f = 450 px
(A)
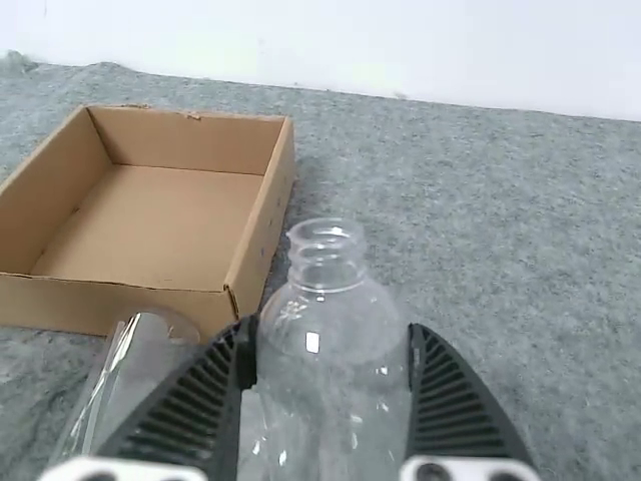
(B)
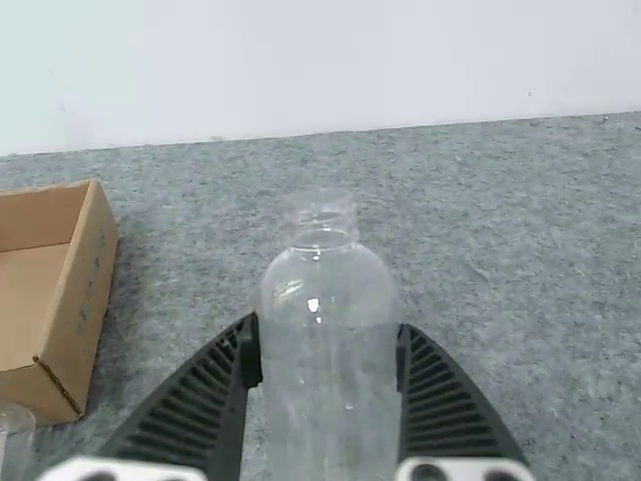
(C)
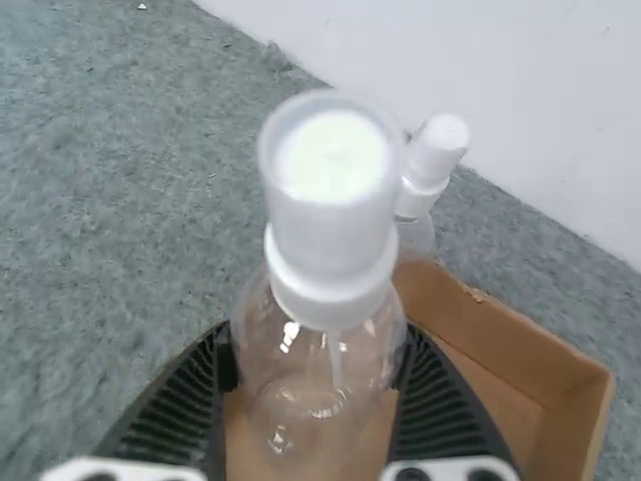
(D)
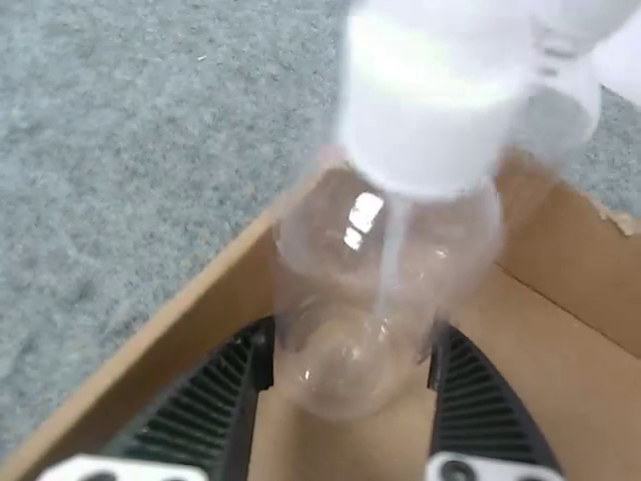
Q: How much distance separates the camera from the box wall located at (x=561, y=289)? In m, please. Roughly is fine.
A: around 0.18 metres
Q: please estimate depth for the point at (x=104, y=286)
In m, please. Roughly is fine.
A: around 0.17 metres
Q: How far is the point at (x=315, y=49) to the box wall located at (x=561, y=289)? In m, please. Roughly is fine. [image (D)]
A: around 0.18 metres
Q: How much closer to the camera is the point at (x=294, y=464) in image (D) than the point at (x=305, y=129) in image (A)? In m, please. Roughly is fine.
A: 0.25 metres
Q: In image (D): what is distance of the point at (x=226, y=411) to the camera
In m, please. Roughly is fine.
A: around 0.09 metres
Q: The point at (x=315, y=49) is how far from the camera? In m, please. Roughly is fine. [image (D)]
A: around 0.25 metres
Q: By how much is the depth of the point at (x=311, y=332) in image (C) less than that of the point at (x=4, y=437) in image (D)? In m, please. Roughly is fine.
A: 0.03 metres
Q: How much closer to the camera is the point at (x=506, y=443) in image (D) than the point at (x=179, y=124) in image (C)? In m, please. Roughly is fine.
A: 0.27 metres
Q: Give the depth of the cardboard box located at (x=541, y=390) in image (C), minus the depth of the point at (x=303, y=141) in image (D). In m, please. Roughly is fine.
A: 0.04 metres
